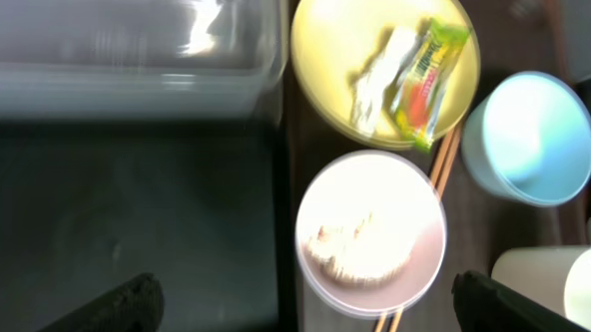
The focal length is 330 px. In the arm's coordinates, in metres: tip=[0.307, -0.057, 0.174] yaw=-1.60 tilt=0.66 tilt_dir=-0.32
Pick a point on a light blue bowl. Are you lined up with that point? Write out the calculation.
Light blue bowl: pixel (528, 142)
Going straight down, the gripper lands at: (256, 251)
Error right in the picture ≈ 0.276 m
Error up in the picture ≈ 0.111 m
Picture right, in the arm's axes = (cos(yaw), sin(yaw)) = (cos(-1.60), sin(-1.60)) = (-0.029, -1.000)
Picture up, in the arm's axes = (-sin(yaw), cos(yaw)) = (1.000, -0.029)
Move = error right × picture right + error up × picture up = 0.276 × (-0.029, -1.000) + 0.111 × (1.000, -0.029) = (0.103, -0.279) m
New position = tip + move = (0.307, -0.057) + (0.103, -0.279) = (0.410, -0.336) m
Length of the move = √(0.103² + (-0.279)²) = 0.297 m
Lined up (within 0.02 m)? 0.297 ≥ 0.02, so no
